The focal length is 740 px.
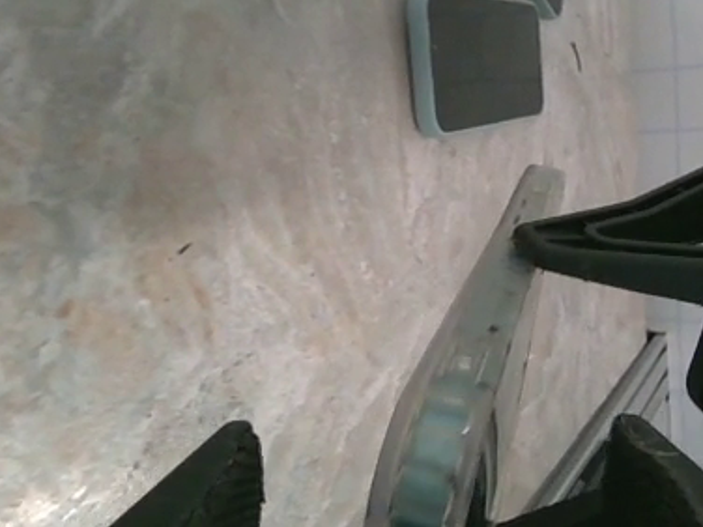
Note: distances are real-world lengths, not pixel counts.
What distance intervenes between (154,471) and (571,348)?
37.8 cm

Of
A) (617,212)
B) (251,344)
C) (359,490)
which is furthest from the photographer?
(359,490)

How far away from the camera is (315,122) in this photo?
0.974 feet

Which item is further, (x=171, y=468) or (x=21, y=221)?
(x=171, y=468)

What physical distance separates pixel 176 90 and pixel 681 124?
2.041 feet

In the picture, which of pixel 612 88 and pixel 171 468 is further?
pixel 612 88

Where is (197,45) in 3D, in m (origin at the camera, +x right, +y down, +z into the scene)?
(-0.052, -0.073, 0.247)

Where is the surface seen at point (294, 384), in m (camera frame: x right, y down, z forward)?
(-0.022, 0.047, 0.296)

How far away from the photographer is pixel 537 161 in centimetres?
48.4

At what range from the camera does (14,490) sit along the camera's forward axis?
8.16 inches

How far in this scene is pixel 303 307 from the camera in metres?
0.298

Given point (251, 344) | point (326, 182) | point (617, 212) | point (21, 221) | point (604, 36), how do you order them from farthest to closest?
1. point (604, 36)
2. point (326, 182)
3. point (251, 344)
4. point (21, 221)
5. point (617, 212)

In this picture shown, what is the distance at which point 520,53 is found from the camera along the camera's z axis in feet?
1.402

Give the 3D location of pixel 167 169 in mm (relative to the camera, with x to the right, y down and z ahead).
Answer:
(-59, -31, 241)

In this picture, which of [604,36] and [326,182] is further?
[604,36]

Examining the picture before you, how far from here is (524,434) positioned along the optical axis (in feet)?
1.579

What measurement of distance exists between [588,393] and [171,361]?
1.388 ft

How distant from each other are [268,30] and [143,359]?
127 millimetres

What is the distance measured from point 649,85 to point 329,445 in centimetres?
57.6

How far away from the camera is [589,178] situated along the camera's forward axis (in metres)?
0.570

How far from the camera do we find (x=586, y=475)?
54.8cm

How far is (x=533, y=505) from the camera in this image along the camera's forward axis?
1.611 feet

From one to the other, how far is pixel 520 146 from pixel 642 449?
0.399 m
